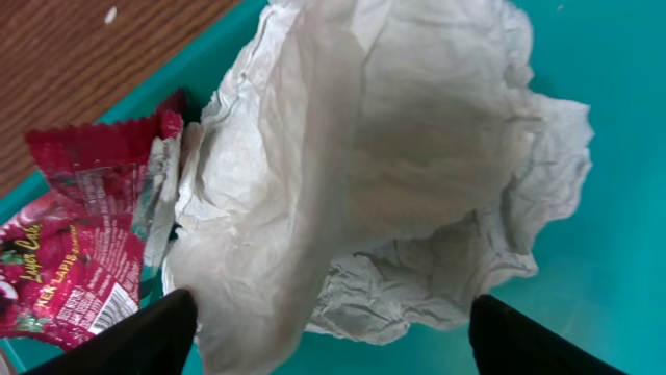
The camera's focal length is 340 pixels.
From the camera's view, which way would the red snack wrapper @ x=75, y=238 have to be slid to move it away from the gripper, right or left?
left

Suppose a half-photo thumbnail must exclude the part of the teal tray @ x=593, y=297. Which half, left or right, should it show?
left

